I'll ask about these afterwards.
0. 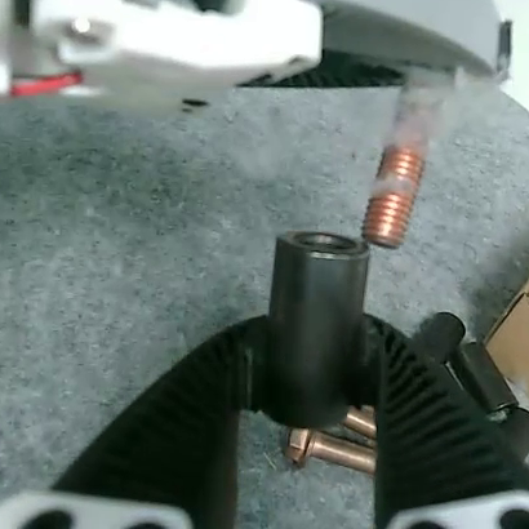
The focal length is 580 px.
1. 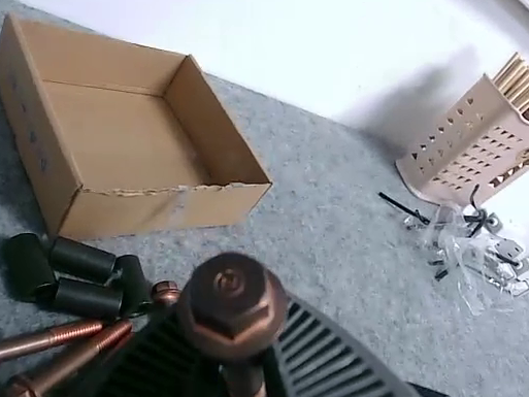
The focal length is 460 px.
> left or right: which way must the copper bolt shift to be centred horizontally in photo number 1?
Right
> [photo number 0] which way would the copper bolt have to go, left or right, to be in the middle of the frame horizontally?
Left
